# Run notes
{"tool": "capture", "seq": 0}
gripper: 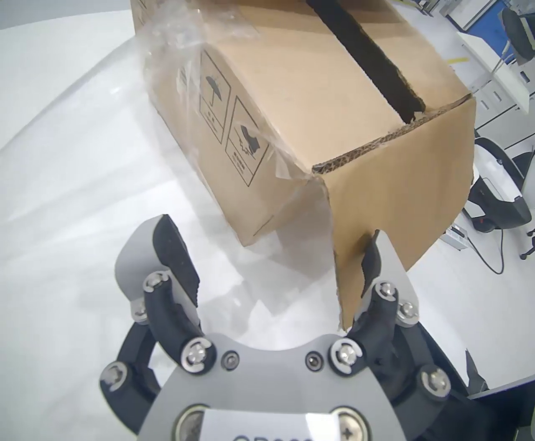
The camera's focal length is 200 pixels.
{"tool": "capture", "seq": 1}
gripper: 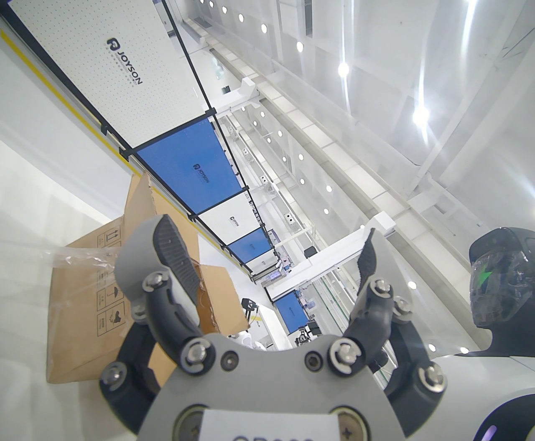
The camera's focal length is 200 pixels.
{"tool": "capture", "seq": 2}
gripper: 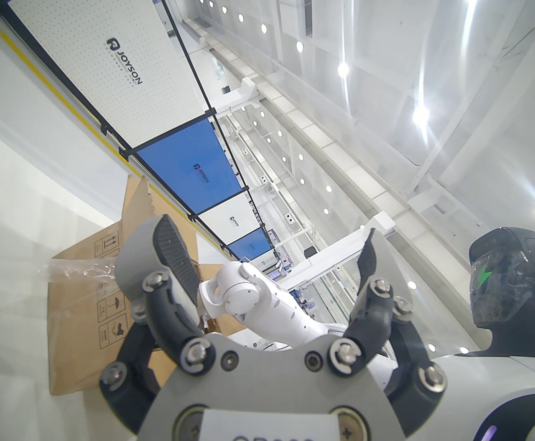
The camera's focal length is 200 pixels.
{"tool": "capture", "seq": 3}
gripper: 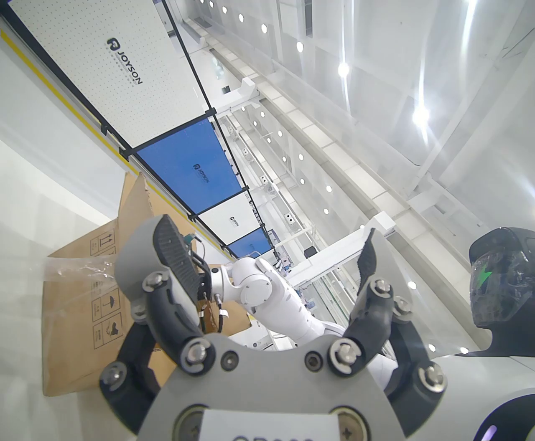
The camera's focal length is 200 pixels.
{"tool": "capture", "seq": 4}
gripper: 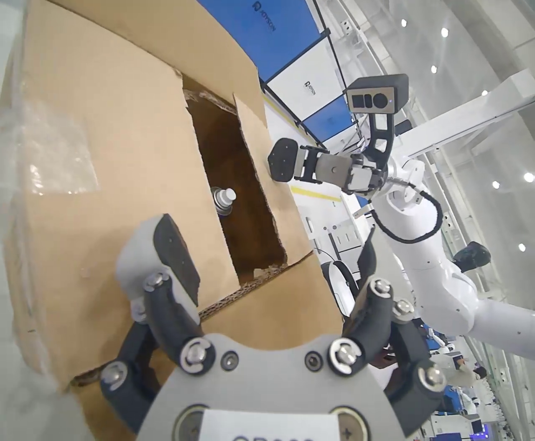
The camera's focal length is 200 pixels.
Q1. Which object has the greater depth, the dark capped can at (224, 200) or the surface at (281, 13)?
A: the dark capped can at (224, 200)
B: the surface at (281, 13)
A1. B: the surface at (281, 13)

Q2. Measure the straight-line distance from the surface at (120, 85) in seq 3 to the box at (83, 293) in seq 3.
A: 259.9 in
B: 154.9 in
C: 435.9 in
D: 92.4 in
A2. D: 92.4 in

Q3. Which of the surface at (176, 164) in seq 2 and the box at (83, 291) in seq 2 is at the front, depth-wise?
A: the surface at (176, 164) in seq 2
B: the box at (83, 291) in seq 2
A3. B: the box at (83, 291) in seq 2

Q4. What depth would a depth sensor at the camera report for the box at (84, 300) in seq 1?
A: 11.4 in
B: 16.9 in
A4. A: 11.4 in

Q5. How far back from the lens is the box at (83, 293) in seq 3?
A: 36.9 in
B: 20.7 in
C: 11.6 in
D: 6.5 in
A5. C: 11.6 in

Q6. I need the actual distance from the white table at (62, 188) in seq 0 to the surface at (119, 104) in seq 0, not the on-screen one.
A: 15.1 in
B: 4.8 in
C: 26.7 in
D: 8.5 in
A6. B: 4.8 in

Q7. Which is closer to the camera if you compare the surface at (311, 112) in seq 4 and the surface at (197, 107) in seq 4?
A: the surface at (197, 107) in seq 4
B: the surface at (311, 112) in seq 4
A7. A: the surface at (197, 107) in seq 4

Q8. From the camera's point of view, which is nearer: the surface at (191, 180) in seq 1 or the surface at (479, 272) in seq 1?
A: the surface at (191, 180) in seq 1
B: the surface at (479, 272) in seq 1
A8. B: the surface at (479, 272) in seq 1

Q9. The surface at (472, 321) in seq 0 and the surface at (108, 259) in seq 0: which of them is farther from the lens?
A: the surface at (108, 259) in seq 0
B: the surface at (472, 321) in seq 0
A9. B: the surface at (472, 321) in seq 0

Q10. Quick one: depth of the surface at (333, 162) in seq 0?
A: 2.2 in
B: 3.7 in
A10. B: 3.7 in

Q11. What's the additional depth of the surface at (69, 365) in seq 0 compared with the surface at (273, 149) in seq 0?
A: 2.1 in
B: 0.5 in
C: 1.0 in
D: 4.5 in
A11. A: 2.1 in

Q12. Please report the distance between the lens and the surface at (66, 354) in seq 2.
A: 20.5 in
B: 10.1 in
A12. B: 10.1 in

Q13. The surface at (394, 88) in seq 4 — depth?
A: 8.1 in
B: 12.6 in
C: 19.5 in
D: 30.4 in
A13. A: 8.1 in

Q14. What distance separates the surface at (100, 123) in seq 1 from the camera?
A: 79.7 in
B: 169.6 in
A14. A: 79.7 in

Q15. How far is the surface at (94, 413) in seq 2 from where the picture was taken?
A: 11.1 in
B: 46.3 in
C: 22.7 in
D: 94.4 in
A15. A: 11.1 in

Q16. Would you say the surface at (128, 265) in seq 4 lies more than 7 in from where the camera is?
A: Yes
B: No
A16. B: No

